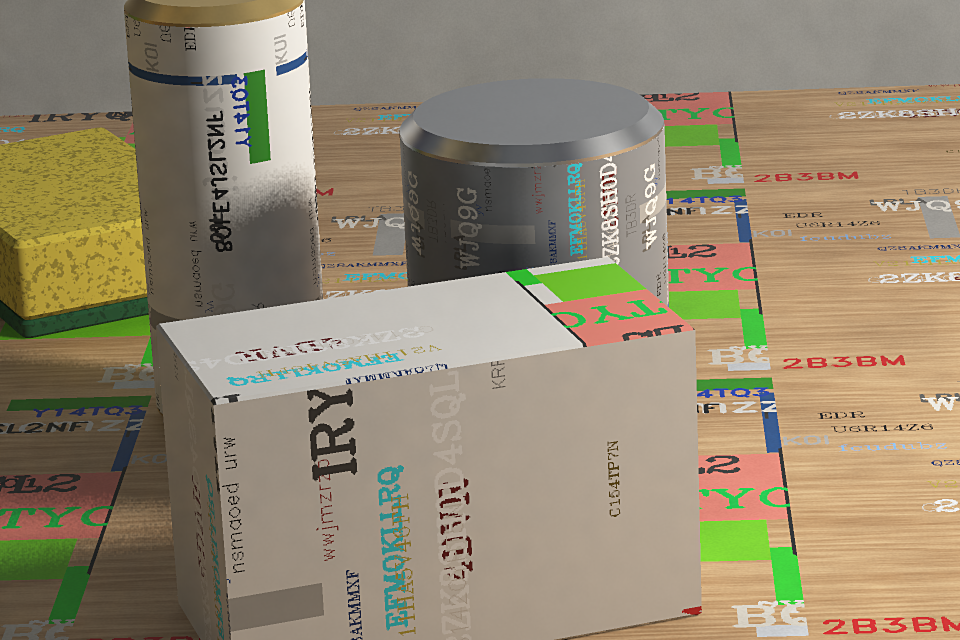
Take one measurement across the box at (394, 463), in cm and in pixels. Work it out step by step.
True span ≈ 13.9 cm
Edges: (169, 482), (697, 439)
Span in pixels = √((697 - 169)² + (482 - 439)²) = 530 px
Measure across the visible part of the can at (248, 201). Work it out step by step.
True span ≈ 5.2 cm
Edges: (140, 208), (316, 197)
Span in pixels = √((316 - 140)² + (208 - 197)²) = 176 px
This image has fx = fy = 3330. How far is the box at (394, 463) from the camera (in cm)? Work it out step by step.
Distance = focal length × true span / span in pixels = 3330 × 13.9 / 530 = 87.3 cm
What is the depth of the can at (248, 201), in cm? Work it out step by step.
Distance = focal length × true span / span in pixels = 3330 × 5.2 / 176 = 98.4 cm
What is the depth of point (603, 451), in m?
0.849
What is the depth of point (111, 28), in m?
1.545
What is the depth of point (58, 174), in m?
1.155
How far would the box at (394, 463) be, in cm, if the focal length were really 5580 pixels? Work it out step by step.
Distance = focal length × true span / span in pixels = 5580 × 13.9 / 530 = 146.3 cm
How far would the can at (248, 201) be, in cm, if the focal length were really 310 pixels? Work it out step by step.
Distance = focal length × true span / span in pixels = 310 × 5.2 / 176 = 9.2 cm
